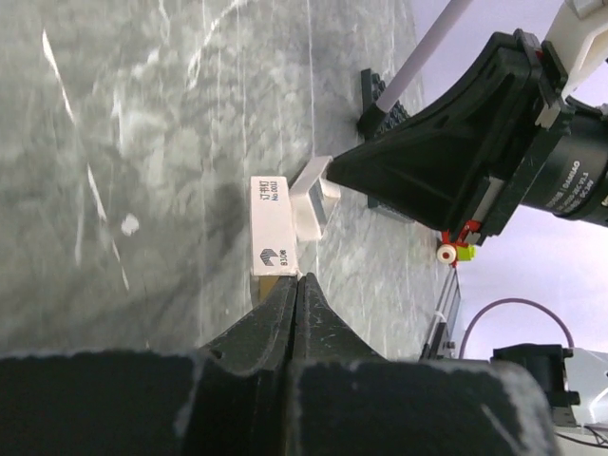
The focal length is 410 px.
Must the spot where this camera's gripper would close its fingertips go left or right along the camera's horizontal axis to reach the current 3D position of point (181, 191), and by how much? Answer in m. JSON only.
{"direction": "left", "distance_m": 0.047}

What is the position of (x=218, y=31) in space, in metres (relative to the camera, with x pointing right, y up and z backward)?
(-0.040, 0.092, -0.193)

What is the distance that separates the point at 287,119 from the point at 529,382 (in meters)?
0.227

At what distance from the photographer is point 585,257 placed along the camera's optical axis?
631mm

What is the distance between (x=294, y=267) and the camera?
141 millimetres

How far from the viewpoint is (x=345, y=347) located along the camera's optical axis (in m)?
0.081

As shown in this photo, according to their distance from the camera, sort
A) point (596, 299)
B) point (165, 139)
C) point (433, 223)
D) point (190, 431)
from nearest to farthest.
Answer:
point (190, 431)
point (165, 139)
point (433, 223)
point (596, 299)

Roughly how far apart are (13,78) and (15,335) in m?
0.069

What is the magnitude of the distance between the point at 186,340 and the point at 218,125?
94mm

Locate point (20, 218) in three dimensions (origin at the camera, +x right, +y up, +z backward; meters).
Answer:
(-0.076, 0.003, -0.112)

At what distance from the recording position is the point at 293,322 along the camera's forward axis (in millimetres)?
99

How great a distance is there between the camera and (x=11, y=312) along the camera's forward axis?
108 millimetres

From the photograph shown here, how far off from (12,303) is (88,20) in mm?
91

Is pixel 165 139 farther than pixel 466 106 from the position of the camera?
No

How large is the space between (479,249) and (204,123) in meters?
0.639

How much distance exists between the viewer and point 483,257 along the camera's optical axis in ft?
2.322

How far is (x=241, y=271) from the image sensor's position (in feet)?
0.636

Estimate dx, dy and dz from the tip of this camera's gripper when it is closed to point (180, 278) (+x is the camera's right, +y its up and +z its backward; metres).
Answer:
(-0.046, -0.001, -0.010)

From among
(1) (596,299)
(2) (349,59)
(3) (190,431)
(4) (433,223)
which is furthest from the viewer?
(1) (596,299)

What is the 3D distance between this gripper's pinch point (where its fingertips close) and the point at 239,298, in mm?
52

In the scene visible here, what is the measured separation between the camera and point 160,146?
0.513 ft

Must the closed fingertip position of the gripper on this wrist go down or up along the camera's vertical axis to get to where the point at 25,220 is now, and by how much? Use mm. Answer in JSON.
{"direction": "up", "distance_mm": 20}

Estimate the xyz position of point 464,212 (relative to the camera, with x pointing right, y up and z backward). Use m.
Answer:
(0.086, 0.008, -0.218)

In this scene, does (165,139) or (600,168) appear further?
(600,168)

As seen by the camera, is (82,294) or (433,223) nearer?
(82,294)

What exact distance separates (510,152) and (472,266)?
1.872 ft

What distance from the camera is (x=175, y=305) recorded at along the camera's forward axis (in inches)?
6.15
